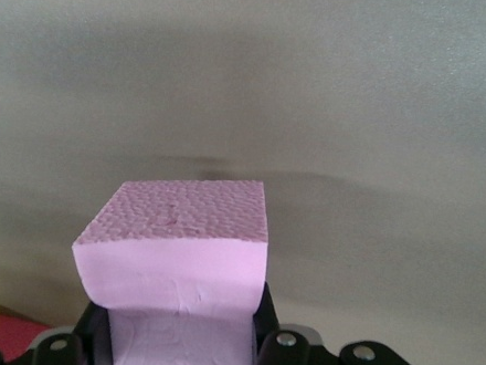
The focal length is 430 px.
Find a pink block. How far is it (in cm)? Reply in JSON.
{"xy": [172, 254], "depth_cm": 12.5}
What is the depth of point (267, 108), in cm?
21.3
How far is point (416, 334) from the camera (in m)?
0.226
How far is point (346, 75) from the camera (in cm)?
20.4
